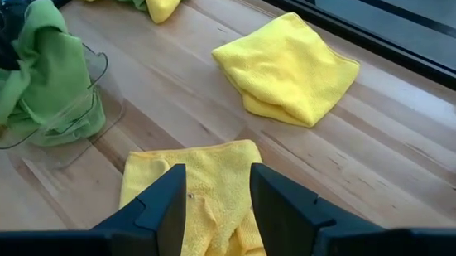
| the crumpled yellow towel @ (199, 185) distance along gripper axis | 8.4 inches |
